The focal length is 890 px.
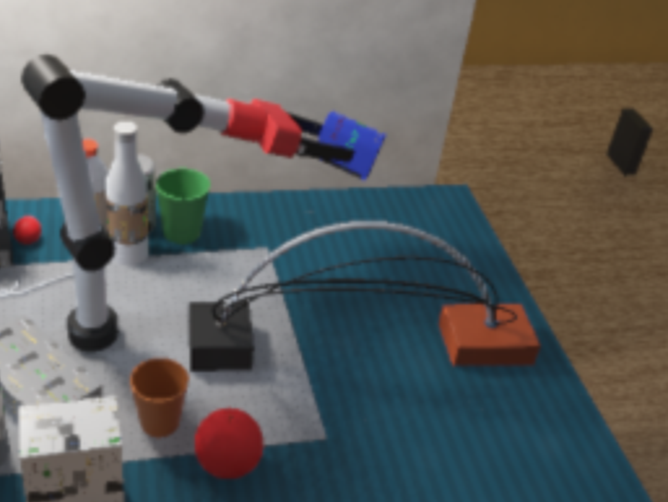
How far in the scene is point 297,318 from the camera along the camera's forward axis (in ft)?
4.290

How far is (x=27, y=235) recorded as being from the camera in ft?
4.379

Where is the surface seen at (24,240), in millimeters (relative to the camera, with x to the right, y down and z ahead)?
(-480, -16, 1339)

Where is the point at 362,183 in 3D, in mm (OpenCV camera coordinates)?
(55, -137, 1790)

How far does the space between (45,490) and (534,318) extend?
2.516ft

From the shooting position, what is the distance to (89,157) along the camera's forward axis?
4.228ft

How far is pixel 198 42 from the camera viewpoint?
1.514 metres

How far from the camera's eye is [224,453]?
3.371ft

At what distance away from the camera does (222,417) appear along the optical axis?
105.0cm

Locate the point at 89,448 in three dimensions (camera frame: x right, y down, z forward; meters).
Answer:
(-0.251, 0.202, 0.901)

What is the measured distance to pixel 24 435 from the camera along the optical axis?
0.902 metres

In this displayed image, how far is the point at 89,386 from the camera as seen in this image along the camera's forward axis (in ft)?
3.636

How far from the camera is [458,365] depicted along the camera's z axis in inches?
50.00
